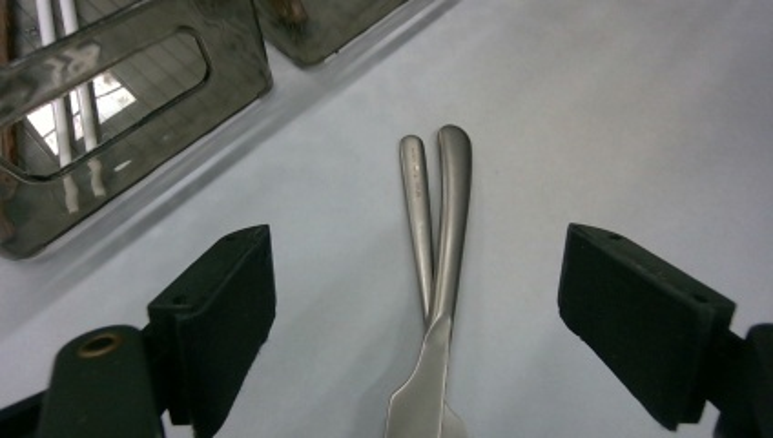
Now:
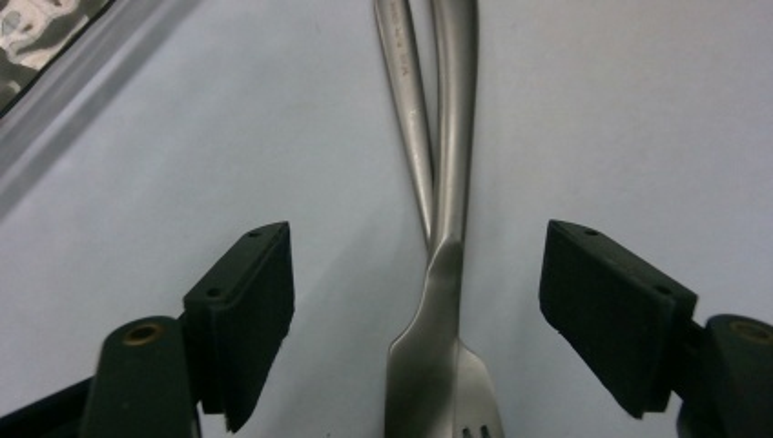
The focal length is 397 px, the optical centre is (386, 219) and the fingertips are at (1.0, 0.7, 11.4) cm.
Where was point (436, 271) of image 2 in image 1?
[432, 338]
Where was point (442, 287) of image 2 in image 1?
[436, 350]
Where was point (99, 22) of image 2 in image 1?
[176, 157]
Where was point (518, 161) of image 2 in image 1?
[497, 266]
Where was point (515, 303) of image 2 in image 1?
[491, 377]
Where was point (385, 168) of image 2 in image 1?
[397, 261]
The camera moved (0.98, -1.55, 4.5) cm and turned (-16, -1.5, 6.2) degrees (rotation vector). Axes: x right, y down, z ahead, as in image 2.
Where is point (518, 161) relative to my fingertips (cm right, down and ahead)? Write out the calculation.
Same point in image 1: (497, 266)
Lens distortion: small
Corrected for the turn = (497, 266) rotated by (16, 1.5, -6.2) degrees = (508, 141)
Disparity in y = 141 - 161 = -20 px
Pixels from centre = 141 - 219 = -78 px
Depth = (focal length · move down - pixels from centre · move ahead) / disparity = (397 · (-1.55) - (-78) · 4.5) / (-20) = (-615.35 - (-351)) / (-20) = -264.35 / (-20) = 13.2 cm
Right of the camera = (x - centre x) · depth / focal length = (518 - 386) · 13.2 / 397 = 4.4 cm
Down from the camera = (y - centre y) · depth / focal length = (161 - 219) · 13.2 / 397 = -1.9 cm
From the fingertips = (right, down, depth) - fingertips = (4.4, -1.9, 13.2) - (1.0, 0.7, 11.4) = (3.4, -2.6, 1.8) cm
Between the fingers? no
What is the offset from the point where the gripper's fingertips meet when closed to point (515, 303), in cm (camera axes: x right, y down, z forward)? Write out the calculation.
Same point in image 1: (491, 377)
Lens distortion: small
Corrected for the turn = (491, 377) rotated by (16, 1.5, -6.2) degrees = (505, 248)
Disparity in y = 248 - 303 = -55 px
Pixels from centre = 248 - 219 = 29 px
Depth = (focal length · move down - pixels from centre · move ahead) / disparity = (397 · (-1.55) - 29 · 4.5) / (-55) = (-615.35 - 130.5) / (-55) = -745.85 / (-55) = 13.6 cm
Right of the camera = (x - centre x) · depth / focal length = (515 - 386) · 13.6 / 397 = 4.4 cm
Down from the camera = (y - centre y) · depth / focal length = (303 - 219) · 13.6 / 397 = 2.9 cm
From the fingertips = (right, down, depth) - fingertips = (4.4, 2.9, 13.6) - (1.0, 0.7, 11.4) = (3.4, 2.2, 2.2) cm
Between the fingers? no
